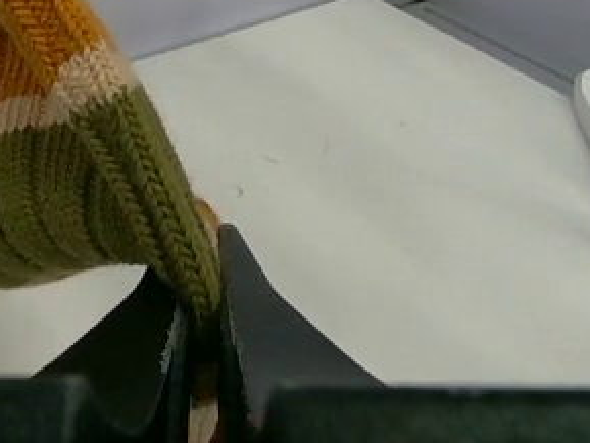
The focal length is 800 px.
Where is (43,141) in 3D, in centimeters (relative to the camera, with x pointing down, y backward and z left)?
(-1.1, -11.2, 3.6)

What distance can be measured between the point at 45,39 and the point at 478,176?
0.50 meters

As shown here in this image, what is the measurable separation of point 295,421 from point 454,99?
634 mm

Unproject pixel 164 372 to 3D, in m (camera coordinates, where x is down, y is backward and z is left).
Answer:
(0.016, -0.083, 0.014)

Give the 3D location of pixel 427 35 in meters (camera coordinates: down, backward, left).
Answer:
(-0.170, -0.734, -0.120)

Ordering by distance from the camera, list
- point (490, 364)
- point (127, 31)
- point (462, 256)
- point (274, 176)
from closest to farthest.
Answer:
point (490, 364)
point (462, 256)
point (274, 176)
point (127, 31)

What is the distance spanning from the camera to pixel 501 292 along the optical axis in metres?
0.48

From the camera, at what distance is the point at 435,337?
45.0 centimetres

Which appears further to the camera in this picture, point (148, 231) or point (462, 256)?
point (462, 256)

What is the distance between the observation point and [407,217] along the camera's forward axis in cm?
52.9

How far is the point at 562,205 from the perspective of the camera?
54.7 cm

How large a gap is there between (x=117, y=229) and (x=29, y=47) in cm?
2.9

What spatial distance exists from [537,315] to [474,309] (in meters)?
0.04

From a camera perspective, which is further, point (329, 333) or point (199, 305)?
point (329, 333)

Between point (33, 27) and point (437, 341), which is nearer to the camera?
point (33, 27)

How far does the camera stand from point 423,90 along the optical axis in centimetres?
65.7

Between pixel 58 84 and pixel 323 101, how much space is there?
549 millimetres

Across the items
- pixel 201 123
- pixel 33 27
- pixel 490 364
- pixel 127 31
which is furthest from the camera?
pixel 127 31

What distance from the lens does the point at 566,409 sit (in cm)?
3.6

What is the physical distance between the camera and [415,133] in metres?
0.61

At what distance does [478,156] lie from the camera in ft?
1.93

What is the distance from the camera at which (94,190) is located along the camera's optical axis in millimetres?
112

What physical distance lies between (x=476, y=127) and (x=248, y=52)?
0.21 metres
